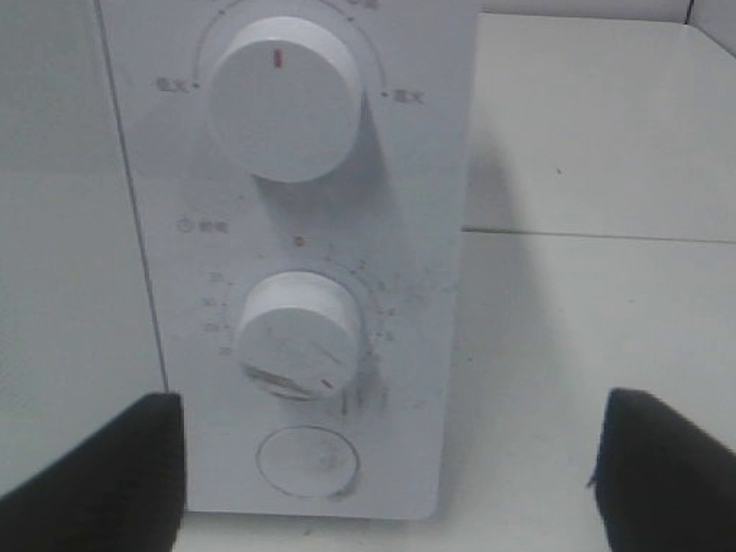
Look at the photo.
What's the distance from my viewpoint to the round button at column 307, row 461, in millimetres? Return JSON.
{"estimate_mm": 263}
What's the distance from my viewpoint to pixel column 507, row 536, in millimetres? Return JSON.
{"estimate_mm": 296}
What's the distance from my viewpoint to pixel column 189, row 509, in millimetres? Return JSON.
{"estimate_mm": 281}
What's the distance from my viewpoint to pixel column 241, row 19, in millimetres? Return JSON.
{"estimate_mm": 180}
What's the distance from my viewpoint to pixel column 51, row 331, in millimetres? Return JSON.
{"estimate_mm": 239}
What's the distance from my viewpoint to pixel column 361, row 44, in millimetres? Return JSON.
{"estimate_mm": 182}
